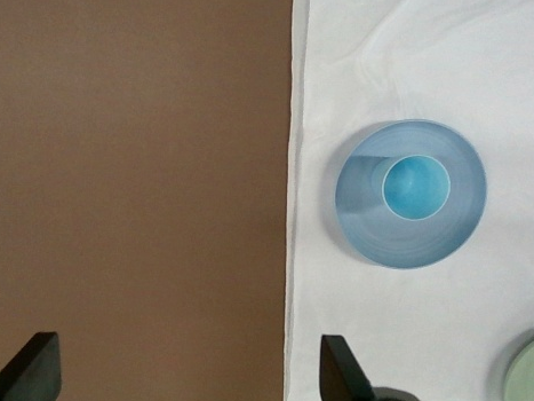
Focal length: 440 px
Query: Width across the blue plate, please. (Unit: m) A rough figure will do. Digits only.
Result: 0.20
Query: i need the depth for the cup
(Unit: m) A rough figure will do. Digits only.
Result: 0.57
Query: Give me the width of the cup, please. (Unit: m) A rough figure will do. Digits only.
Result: 0.10
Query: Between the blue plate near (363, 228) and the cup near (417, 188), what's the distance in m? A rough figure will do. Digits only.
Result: 0.09
